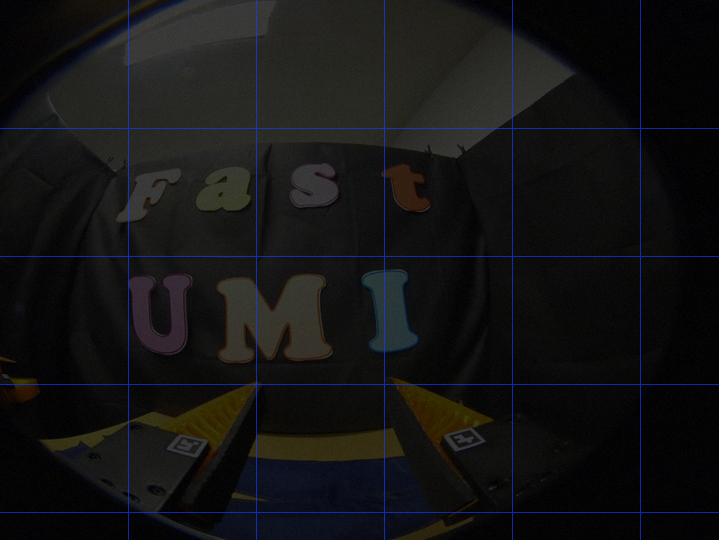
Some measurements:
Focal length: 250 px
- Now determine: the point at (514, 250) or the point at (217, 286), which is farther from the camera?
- I think the point at (514, 250).
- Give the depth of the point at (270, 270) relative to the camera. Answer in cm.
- Somewhere near 69.4 centimetres.
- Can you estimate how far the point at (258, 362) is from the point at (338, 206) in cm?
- About 64.7 centimetres.
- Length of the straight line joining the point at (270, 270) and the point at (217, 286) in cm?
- Looks like 17.8 centimetres.
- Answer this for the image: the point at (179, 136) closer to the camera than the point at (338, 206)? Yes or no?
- no
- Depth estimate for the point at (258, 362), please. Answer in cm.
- Depth: 60.5 centimetres.
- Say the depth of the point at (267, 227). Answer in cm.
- 73.5 centimetres from the camera.
